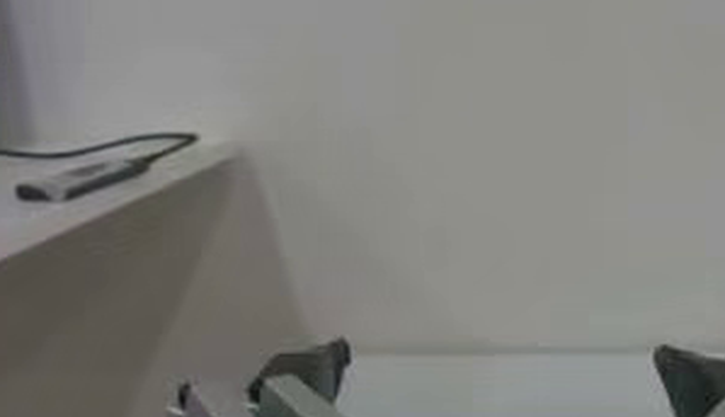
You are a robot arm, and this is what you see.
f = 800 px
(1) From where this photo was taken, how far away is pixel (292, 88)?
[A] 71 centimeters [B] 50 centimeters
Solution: [A]
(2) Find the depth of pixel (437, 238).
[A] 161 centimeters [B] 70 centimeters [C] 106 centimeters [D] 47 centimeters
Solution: [B]
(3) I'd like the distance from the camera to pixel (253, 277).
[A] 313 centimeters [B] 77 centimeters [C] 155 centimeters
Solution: [B]
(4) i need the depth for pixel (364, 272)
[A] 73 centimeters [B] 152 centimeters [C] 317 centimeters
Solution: [A]
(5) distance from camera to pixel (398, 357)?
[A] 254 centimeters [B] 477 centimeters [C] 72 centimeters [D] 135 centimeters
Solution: [C]
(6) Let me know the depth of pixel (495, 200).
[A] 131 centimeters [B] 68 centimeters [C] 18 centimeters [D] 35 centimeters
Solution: [B]
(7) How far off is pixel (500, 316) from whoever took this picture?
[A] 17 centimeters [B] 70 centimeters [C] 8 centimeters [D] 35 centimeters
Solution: [B]
